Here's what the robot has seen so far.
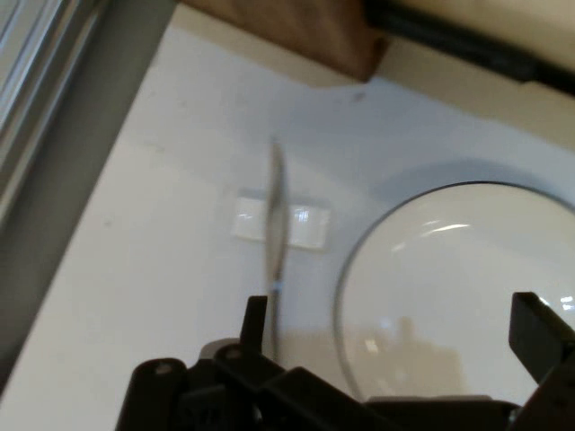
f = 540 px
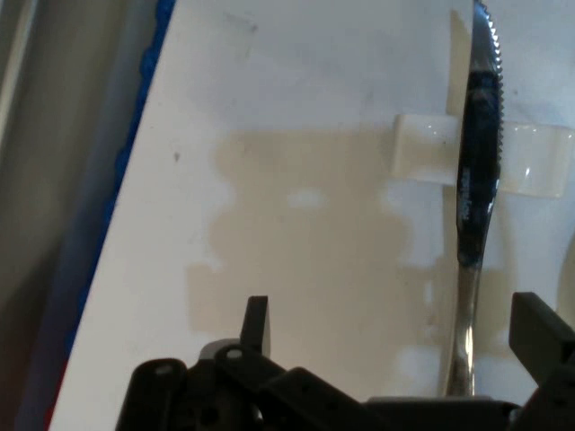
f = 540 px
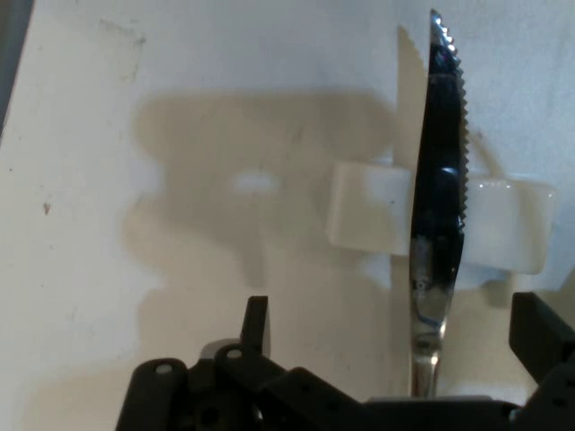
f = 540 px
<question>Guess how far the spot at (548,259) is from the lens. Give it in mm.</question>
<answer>203</answer>
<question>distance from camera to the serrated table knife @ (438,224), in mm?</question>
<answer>188</answer>
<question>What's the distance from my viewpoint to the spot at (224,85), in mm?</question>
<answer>208</answer>
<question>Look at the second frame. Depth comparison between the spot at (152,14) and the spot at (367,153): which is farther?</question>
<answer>spot at (152,14)</answer>
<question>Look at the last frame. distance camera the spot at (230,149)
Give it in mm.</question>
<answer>212</answer>
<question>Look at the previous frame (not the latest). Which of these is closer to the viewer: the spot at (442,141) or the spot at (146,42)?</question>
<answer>spot at (442,141)</answer>
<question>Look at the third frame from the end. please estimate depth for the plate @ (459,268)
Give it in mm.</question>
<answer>371</answer>
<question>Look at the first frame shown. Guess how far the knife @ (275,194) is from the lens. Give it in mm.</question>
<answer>422</answer>
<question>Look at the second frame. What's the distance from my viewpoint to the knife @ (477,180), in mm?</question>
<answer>249</answer>
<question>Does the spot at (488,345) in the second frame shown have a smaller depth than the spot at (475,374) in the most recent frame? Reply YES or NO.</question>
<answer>NO</answer>
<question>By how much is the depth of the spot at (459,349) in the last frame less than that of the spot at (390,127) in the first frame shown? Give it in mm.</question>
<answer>197</answer>
